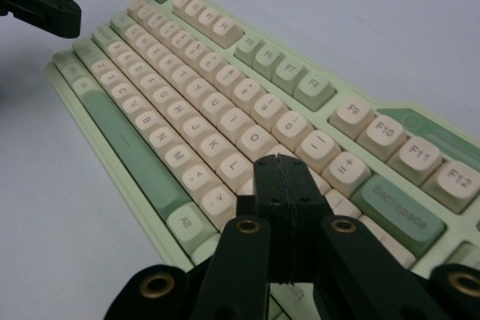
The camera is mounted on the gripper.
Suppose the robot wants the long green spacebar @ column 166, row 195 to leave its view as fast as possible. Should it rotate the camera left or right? Right
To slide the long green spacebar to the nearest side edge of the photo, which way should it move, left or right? Left
